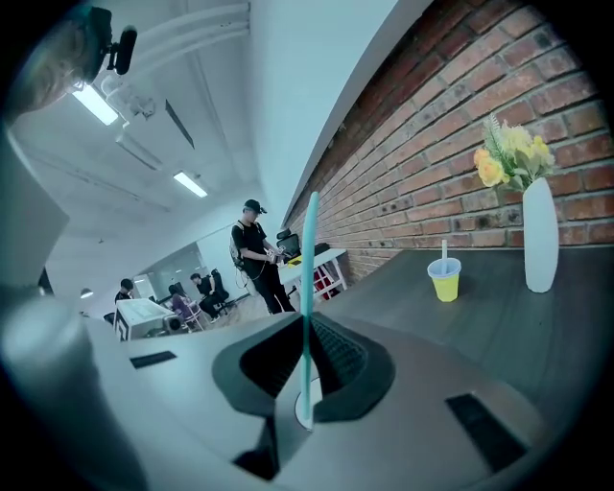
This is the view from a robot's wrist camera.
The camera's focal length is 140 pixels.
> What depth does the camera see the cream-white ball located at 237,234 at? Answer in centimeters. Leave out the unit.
Not found
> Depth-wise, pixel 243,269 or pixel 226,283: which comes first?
pixel 243,269
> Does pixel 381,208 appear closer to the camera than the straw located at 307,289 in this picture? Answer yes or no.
No
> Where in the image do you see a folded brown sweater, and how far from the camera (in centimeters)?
Not in view
